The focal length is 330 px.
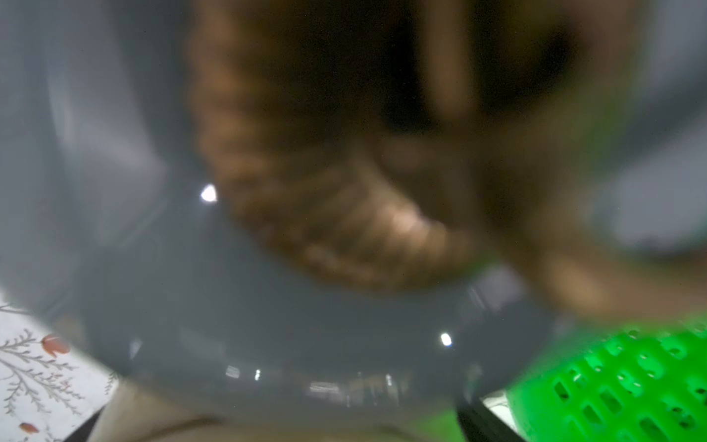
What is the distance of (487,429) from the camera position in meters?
0.083

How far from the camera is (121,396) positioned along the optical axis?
0.066m

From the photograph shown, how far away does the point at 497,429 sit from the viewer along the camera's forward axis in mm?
82

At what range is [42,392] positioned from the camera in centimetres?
13.2

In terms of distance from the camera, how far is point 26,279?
0.363 feet

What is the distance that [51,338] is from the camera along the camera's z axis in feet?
0.396

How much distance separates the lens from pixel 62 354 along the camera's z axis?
0.124 meters

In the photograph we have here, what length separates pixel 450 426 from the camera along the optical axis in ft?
0.239
